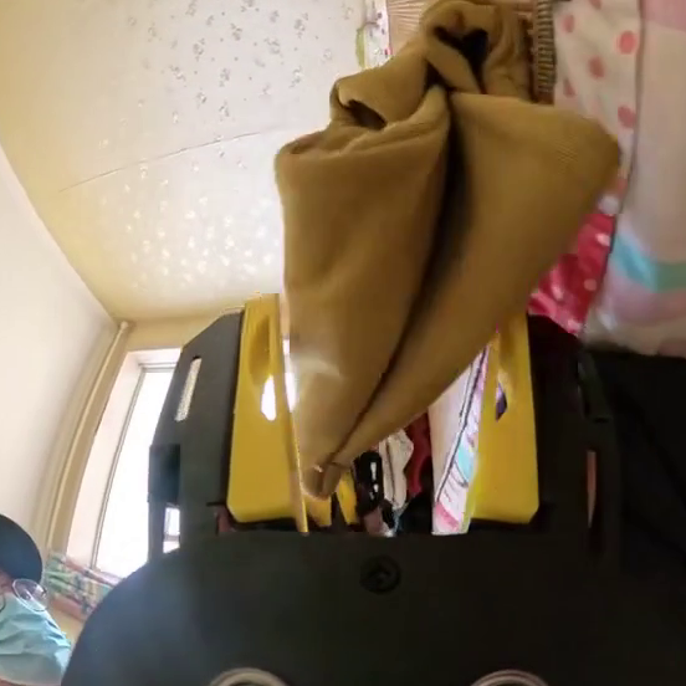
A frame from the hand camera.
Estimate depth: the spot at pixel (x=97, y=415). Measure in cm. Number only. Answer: 262
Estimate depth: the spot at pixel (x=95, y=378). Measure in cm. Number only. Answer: 277
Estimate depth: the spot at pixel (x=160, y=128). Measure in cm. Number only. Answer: 168
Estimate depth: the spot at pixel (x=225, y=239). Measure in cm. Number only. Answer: 237
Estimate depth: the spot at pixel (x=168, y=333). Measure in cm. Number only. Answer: 296
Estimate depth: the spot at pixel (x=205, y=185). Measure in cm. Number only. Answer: 202
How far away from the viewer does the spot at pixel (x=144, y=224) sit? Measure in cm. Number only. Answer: 224
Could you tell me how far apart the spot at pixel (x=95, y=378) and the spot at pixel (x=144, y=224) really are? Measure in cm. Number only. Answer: 155
